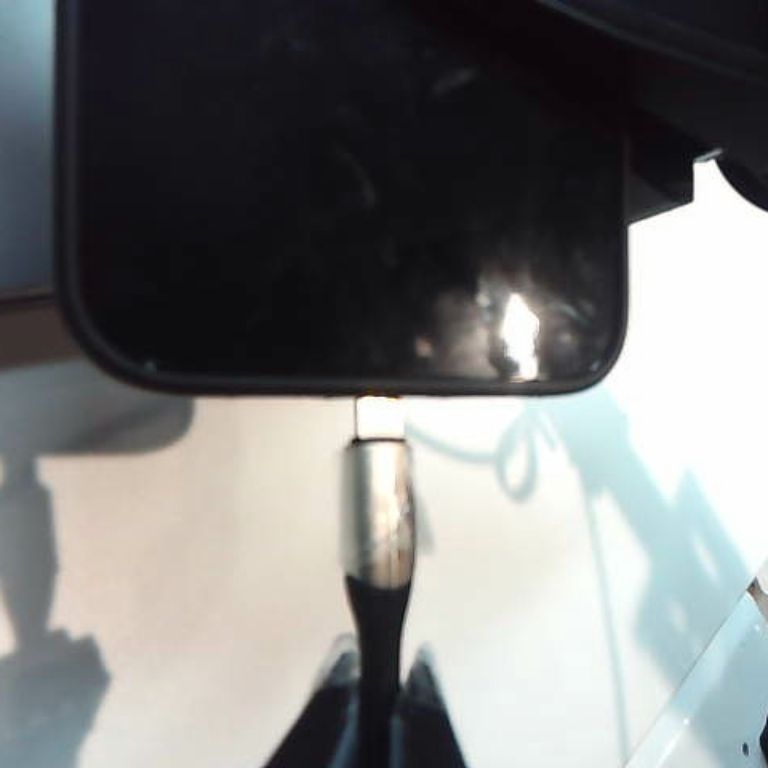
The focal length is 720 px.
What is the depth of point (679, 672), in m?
0.312
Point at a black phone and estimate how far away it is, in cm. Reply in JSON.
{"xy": [322, 196], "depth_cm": 9.3}
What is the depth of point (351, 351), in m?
0.095
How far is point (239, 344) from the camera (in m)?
0.089
